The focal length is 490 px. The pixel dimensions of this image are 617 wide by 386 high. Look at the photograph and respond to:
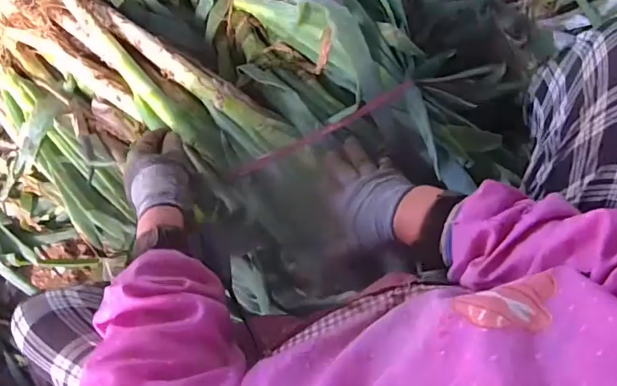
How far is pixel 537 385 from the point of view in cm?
21.8

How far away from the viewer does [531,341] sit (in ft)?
0.824

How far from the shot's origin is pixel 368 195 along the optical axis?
521 mm

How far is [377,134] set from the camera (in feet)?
2.033

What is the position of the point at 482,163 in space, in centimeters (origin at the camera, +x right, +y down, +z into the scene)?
(21.2, -3.2, 57.8)

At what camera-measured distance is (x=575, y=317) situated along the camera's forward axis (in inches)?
9.71

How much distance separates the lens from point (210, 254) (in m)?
0.492

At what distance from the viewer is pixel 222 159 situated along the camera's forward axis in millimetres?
661

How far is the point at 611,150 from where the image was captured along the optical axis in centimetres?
36.9

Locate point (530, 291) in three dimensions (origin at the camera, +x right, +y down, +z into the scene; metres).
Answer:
(0.142, 0.066, 0.291)

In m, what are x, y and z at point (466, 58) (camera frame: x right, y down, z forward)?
(0.281, -0.233, 0.819)

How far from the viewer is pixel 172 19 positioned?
2.564 ft
